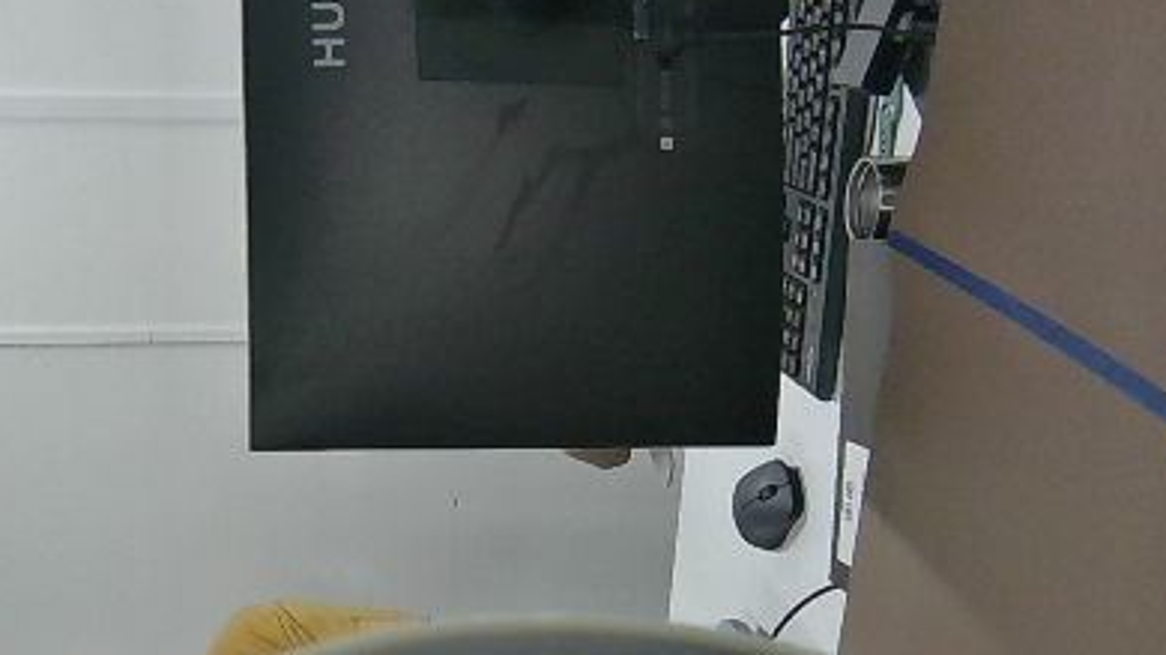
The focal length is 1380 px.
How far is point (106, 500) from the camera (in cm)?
278.6
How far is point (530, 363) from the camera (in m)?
0.801
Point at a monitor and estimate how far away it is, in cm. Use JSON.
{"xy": [509, 124], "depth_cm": 79.2}
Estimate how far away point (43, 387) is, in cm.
268.4
